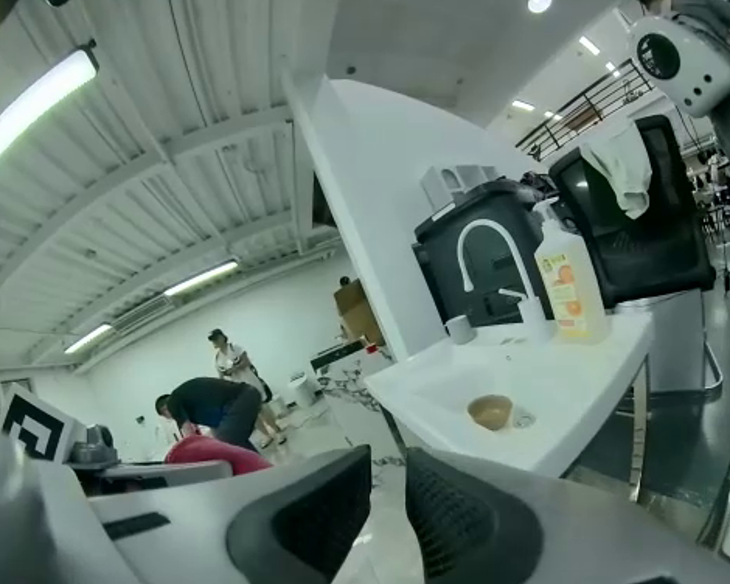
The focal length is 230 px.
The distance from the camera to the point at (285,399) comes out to fourteen feet.
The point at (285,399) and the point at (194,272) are nine feet apart.
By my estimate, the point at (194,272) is twelve feet from the camera.
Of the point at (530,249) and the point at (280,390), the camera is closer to the point at (530,249).
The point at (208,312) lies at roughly fourteen feet from the camera.
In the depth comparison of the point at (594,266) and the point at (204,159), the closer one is the point at (594,266).
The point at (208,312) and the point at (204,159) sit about eleven feet from each other.
